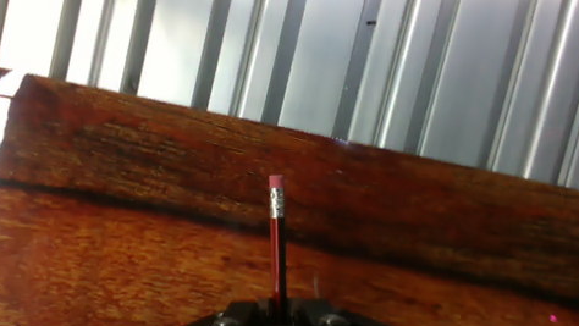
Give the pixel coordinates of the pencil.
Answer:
(277, 235)

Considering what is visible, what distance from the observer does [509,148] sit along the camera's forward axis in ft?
0.98

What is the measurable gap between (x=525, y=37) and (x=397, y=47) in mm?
67

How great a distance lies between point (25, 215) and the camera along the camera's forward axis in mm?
307

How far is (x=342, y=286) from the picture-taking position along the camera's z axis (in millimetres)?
304

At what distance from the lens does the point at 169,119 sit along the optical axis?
30.0 cm

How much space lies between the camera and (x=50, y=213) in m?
0.31

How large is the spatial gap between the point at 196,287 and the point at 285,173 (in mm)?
80

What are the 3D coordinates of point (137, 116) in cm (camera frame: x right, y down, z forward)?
(-8.3, -2.5, 30.0)

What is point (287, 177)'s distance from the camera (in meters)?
0.30

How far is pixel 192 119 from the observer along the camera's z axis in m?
0.30

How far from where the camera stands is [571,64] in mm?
294

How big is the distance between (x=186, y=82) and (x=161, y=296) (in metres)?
0.12

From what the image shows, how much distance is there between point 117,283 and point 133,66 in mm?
121

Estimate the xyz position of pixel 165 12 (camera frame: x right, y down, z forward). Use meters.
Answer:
(-0.067, -0.082, 0.299)
